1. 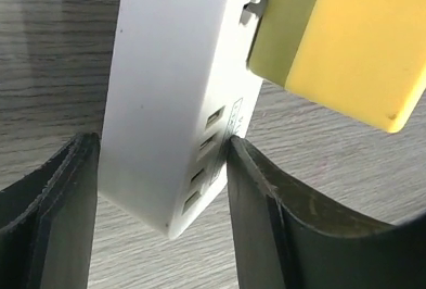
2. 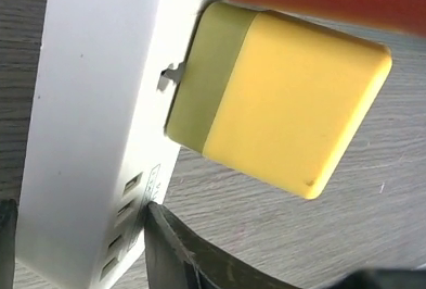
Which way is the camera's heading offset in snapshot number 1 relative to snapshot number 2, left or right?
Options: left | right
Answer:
left
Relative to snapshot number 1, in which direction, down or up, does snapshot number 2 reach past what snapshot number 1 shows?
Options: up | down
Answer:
up
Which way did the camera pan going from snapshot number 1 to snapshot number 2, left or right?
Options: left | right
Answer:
right
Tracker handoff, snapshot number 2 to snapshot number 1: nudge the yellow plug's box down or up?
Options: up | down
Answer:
up
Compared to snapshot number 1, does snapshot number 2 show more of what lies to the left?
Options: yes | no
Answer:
no
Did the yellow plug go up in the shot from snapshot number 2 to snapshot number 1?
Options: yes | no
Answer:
yes
